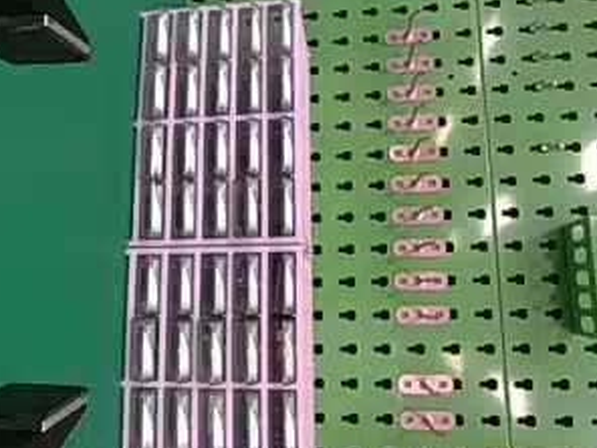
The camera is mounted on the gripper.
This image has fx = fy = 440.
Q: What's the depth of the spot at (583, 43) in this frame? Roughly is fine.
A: 27 inches from the camera.
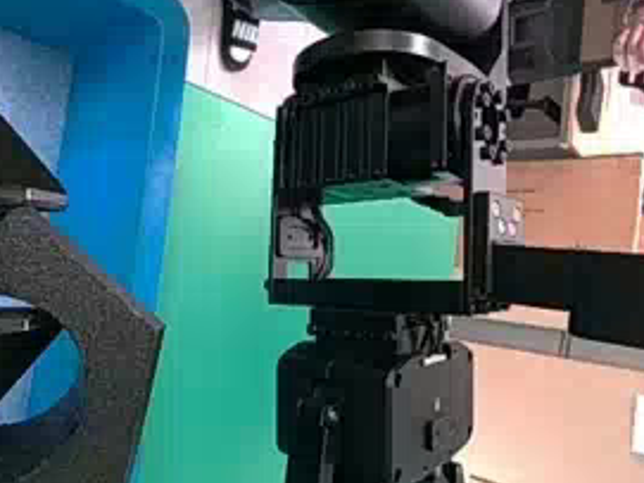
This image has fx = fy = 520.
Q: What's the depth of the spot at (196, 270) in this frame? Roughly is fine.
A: 18 inches from the camera.
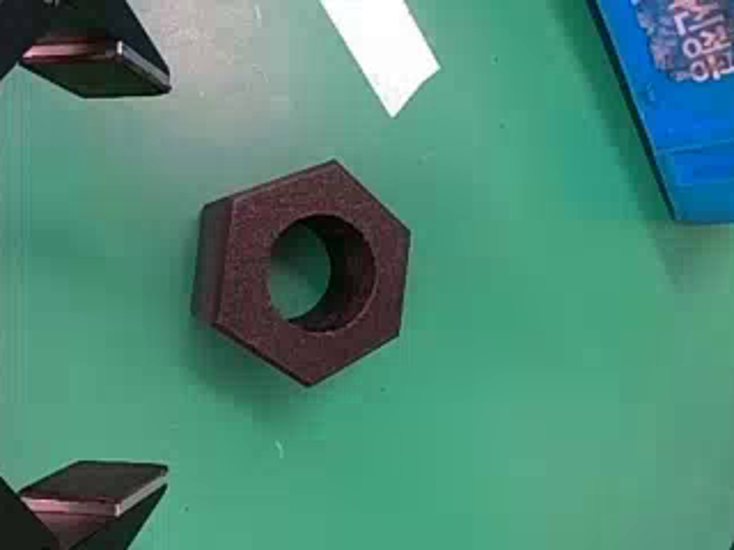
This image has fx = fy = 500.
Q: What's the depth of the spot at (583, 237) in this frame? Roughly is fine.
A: 14 inches from the camera.
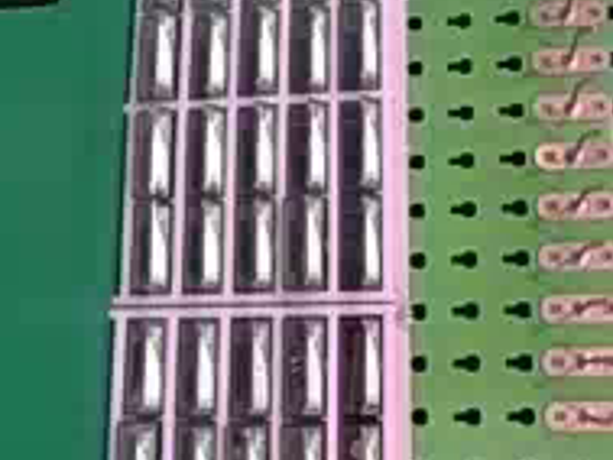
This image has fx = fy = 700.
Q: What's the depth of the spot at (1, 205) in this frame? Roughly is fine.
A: 18 inches from the camera.
